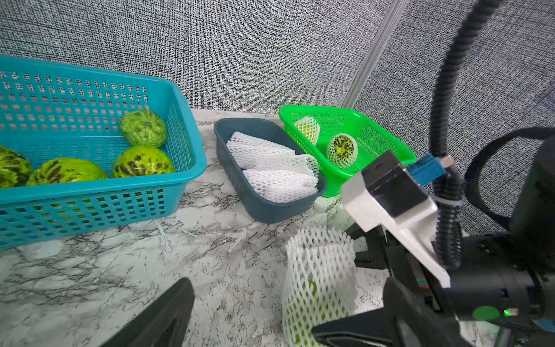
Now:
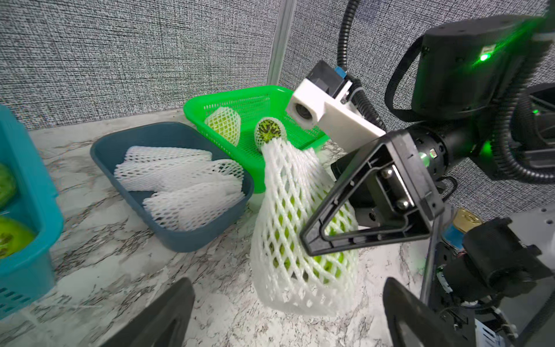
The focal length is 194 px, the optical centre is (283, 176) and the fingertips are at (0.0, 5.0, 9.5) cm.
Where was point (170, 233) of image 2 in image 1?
[261, 198]
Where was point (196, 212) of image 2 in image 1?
[279, 191]
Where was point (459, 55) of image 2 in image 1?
out of view
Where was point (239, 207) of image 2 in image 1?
[311, 199]
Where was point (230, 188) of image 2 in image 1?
[307, 181]
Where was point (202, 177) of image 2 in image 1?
[286, 165]
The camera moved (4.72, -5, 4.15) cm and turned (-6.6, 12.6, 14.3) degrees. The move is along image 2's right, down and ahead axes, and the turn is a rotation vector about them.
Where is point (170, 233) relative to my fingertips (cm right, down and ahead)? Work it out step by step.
In image 1: (261, 198)
Lens distortion: small
With the camera's turn undone = (261, 198) rotated by (6.6, -12.6, -14.3) degrees = (220, 187)
Shift in x = 220 - 170 = 50 px
Pixels from centre = 220 - 283 = -63 px
Depth = (focal length * move right - pixels from centre * move ahead) / shift = (194 * 4.72 - (-63) * 4.15) / 50 = (915.68 - (-261.45)) / 50 = 1177.13 / 50 = 23.5 cm
Right of the camera ≈ -13.8 cm
Down from the camera ≈ 6.4 cm
From the fingertips = (right, down, depth) - fingertips = (-13.8, 6.4, 23.5) - (0.0, 5.0, 9.5) = (-13.8, 1.4, 14.0) cm
If I closed now, would that point be between the fingertips? no
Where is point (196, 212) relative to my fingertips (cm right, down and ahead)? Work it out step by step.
In image 1: (279, 191)
Lens distortion: small
With the camera's turn undone = (279, 191) rotated by (6.6, -12.6, -14.3) degrees = (237, 175)
Shift in x = 237 - 196 = 41 px
Pixels from centre = 237 - 283 = -46 px
Depth = (focal length * move right - pixels from centre * move ahead) / shift = (194 * 4.72 - (-46) * 4.15) / 41 = (915.68 - (-190.9)) / 41 = 1106.58 / 41 = 27.0 cm
Right of the camera ≈ -12.2 cm
Down from the camera ≈ 4.6 cm
From the fingertips = (right, down, depth) - fingertips = (-12.2, 4.6, 27.0) - (0.0, 5.0, 9.5) = (-12.2, -0.4, 17.5) cm
If I closed now, would that point be between the fingertips? no
